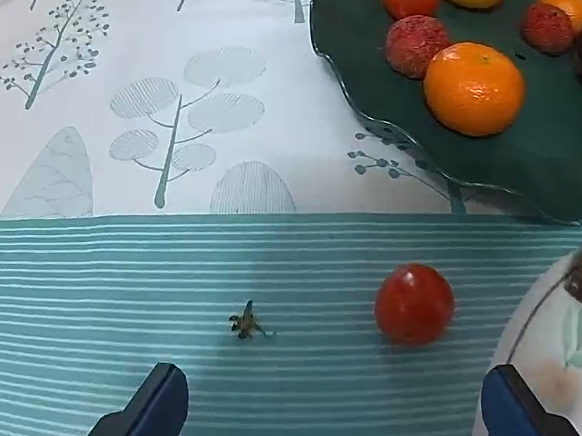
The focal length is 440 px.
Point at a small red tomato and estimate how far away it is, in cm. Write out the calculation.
Location: (413, 301)
Edge pixels: (414, 263), (414, 344)
Size in the image = 344 - 263 = 81 px
Physical size: about 2.7 cm
Distance = focal length * physical size / size in the image = 440 * 2.7 / 81 = 14.7 cm
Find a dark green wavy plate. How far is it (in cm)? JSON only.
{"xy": [545, 158], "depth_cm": 19.3}
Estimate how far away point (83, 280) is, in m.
0.160
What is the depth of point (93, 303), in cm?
15.6
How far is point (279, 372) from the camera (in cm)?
15.0
